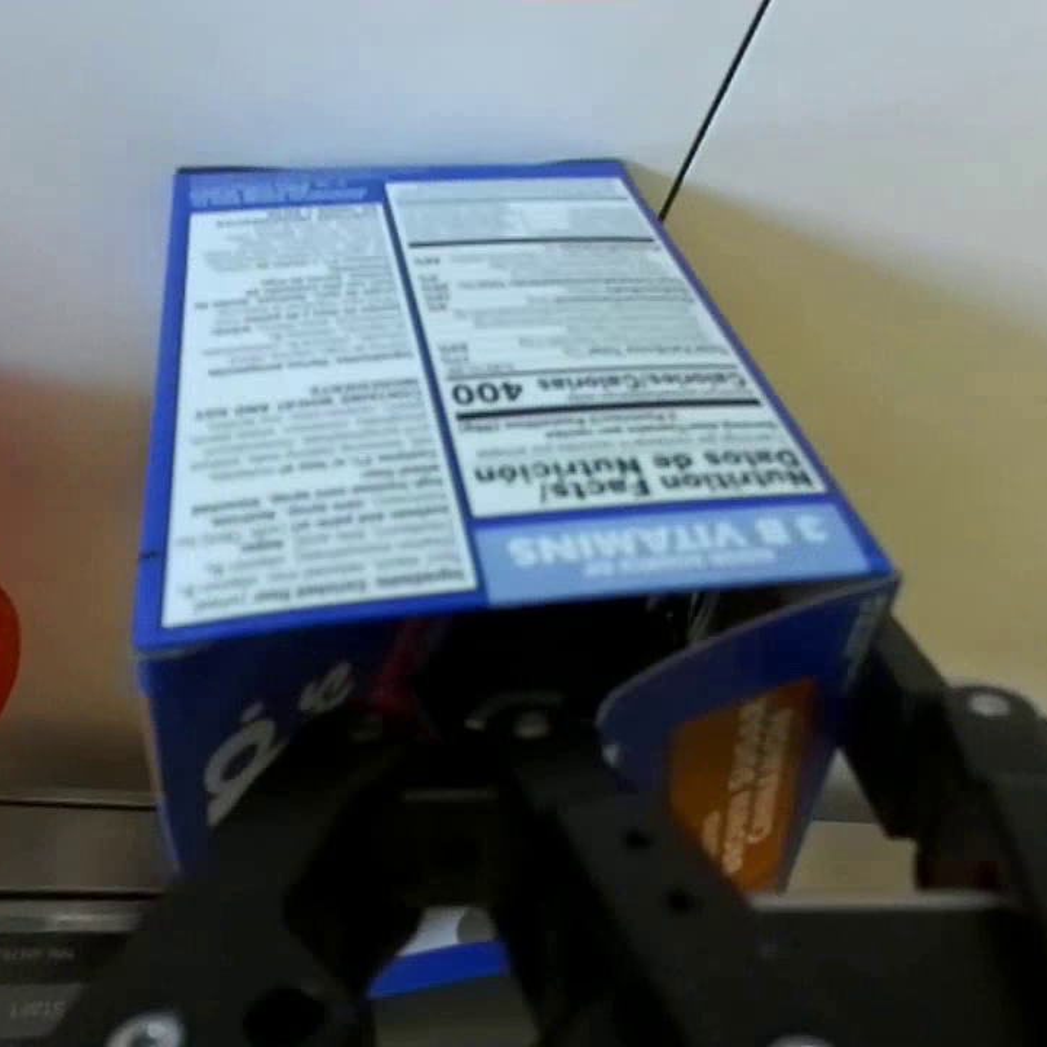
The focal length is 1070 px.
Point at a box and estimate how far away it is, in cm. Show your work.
Position in the image: (483, 460)
Opposite edges: (145, 504), (868, 532)
Size in the image = √((868 - 145)² + (532 - 504)²) = 724 px
True size ≈ 8.9 cm
Depth = focal length · true size / size in the image = 1070 · 8.9 / 724 = 13.2 cm
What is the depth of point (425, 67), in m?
0.216
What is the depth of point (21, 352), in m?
0.236
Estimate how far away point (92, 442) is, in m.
0.254
